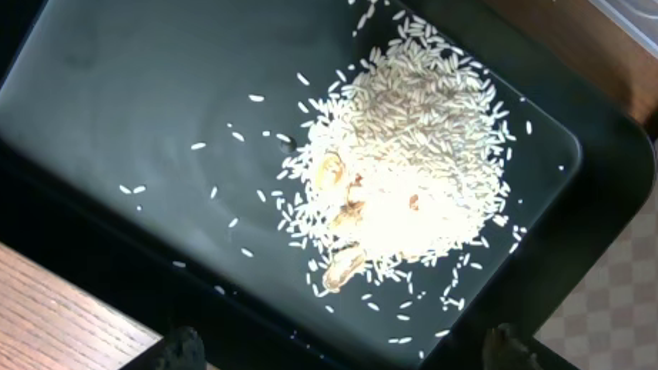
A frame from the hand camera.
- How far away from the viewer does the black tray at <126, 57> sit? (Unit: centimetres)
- 21.3 centimetres
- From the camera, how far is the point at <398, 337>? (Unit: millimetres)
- 242 millimetres
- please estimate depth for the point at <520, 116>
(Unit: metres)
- 0.217 metres
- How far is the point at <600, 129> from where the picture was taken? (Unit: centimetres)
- 20.0 centimetres
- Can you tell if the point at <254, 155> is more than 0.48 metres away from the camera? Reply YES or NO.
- NO
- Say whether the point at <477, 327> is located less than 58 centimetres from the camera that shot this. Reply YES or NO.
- YES
